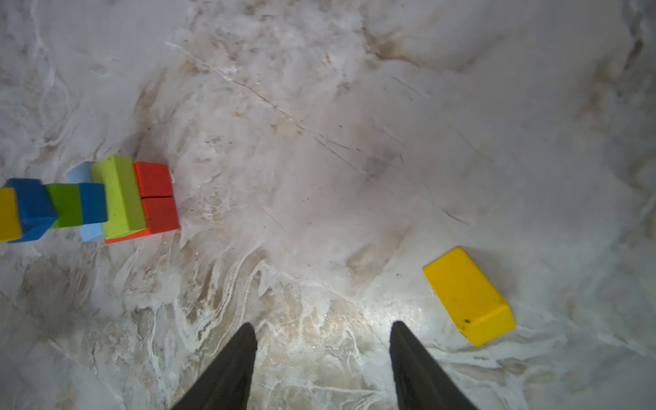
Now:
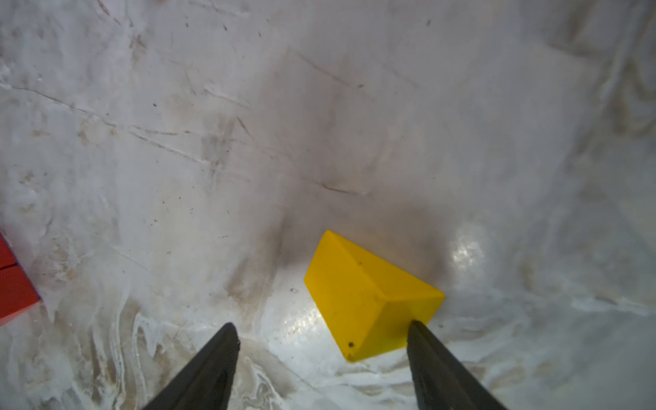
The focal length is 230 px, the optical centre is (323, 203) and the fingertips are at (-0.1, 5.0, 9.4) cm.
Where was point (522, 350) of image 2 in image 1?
[556, 359]
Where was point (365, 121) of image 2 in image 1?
[487, 181]
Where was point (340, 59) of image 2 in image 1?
[483, 141]
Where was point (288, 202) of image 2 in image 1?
[417, 215]
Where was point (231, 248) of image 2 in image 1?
[361, 234]
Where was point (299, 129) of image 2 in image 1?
[441, 173]
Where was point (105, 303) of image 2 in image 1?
[236, 245]
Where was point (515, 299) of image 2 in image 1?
[560, 322]
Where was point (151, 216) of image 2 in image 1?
[306, 195]
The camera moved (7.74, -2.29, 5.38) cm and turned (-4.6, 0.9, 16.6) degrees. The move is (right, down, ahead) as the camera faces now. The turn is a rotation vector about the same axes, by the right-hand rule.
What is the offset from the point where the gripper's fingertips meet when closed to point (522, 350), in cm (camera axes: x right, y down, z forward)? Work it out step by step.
Match in image 1: (556, 359)
Lens distortion: small
Without the rotation = (556, 359) rotated by (4.6, -0.9, -16.6) degrees = (571, 264)
Disparity in y = 264 - 350 = -86 px
Pixels from centre = 264 - 203 = 61 px
Depth = (focal length * move down - pixels from centre * move ahead) / disparity = (230 * (-2.29) - 61 * 5.38) / (-86) = (-526.7 - 328.18) / (-86) = -854.88 / (-86) = 9.9 cm
Right of the camera ~ 8.6 cm
Down from the camera ~ 6.0 cm
Offset = (right, down, depth) - fingertips = (8.6, 6.0, 9.9) - (-0.1, 5.0, 9.4) = (8.7, 1.0, 0.5) cm
If I closed now, would that point be between the fingertips? no
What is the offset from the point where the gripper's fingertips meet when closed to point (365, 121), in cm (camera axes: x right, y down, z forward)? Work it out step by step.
Match in image 1: (487, 181)
Lens distortion: small
Without the rotation = (487, 181) rotated by (4.6, -0.9, -16.6) degrees = (469, 117)
Disparity in x = 469 - 365 = 104 px
Pixels from centre = 469 - 323 = 146 px
Depth = (focal length * move right - pixels from centre * move ahead) / disparity = (230 * 7.74 - 146 * 5.38) / 104 = (1780.2 - 785.48) / 104 = 994.72 / 104 = 9.6 cm
Right of the camera ~ 1.7 cm
Down from the camera ~ -3.2 cm
Offset = (right, down, depth) - fingertips = (1.7, -3.2, 9.6) - (-0.1, 5.0, 9.4) = (1.8, -8.2, 0.2) cm
If I closed now, would that point be between the fingertips? no
